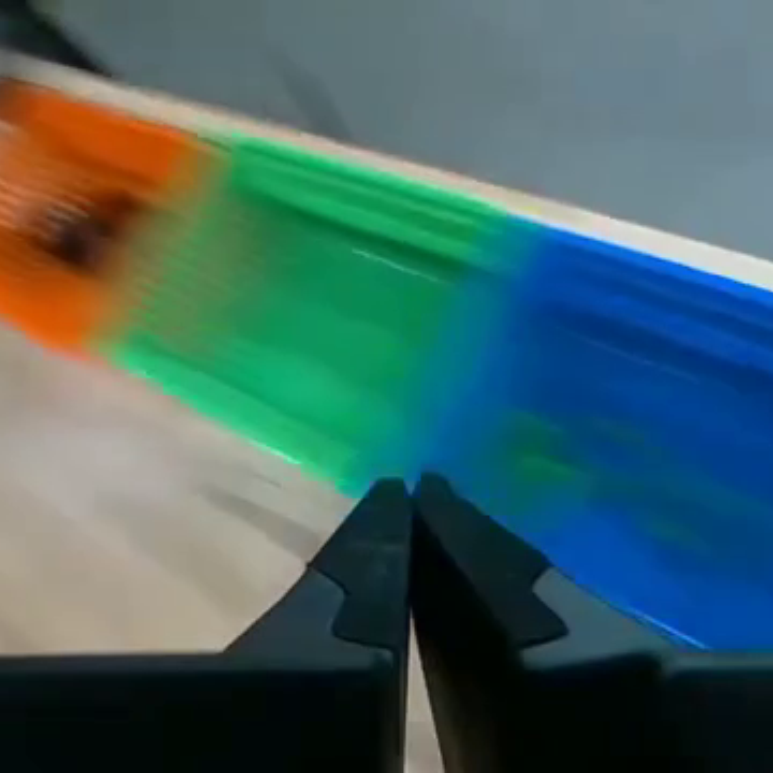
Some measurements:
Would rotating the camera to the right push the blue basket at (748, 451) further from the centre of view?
no
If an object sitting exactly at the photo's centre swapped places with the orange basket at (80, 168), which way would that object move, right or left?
left
